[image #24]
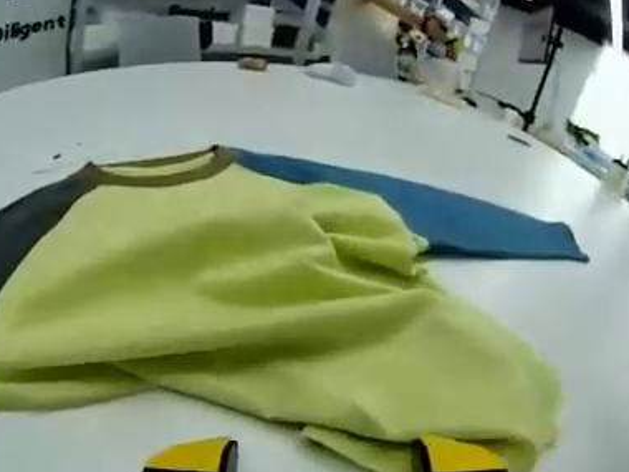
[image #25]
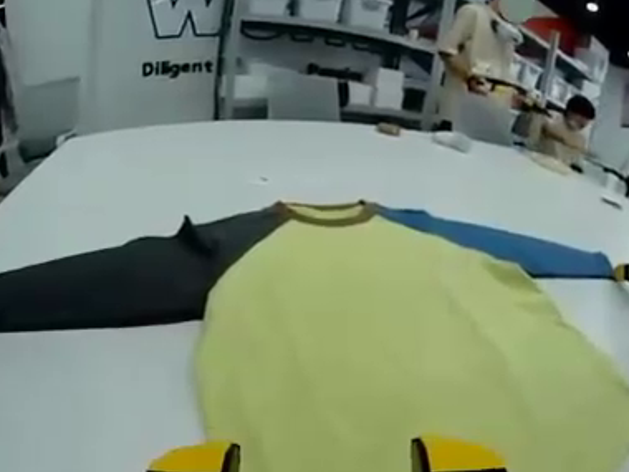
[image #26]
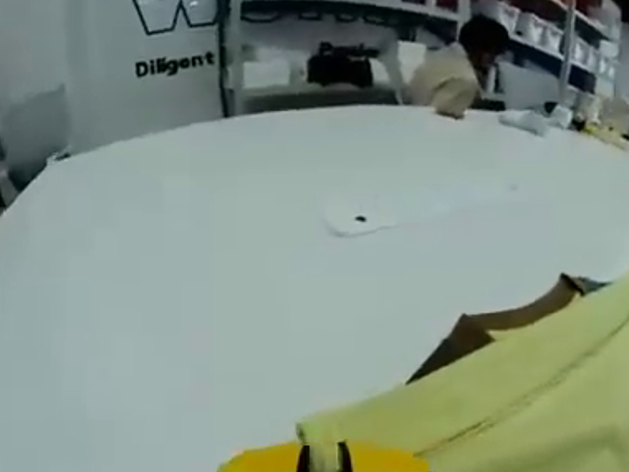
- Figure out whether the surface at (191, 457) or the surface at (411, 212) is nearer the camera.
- the surface at (191, 457)
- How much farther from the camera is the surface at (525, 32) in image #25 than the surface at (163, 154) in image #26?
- 1.873 metres
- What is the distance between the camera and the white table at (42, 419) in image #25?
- ~0.150 metres
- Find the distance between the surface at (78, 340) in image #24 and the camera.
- ~0.115 metres
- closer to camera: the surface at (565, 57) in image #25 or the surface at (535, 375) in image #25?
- the surface at (535, 375) in image #25
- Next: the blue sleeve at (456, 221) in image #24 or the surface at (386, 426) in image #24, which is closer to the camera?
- the surface at (386, 426) in image #24
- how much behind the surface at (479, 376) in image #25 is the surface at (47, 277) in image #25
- ~0.047 metres
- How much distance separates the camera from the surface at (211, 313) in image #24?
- ~0.139 metres
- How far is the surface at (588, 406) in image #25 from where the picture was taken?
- ~0.196 metres
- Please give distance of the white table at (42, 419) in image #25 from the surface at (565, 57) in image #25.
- ~4.458 metres
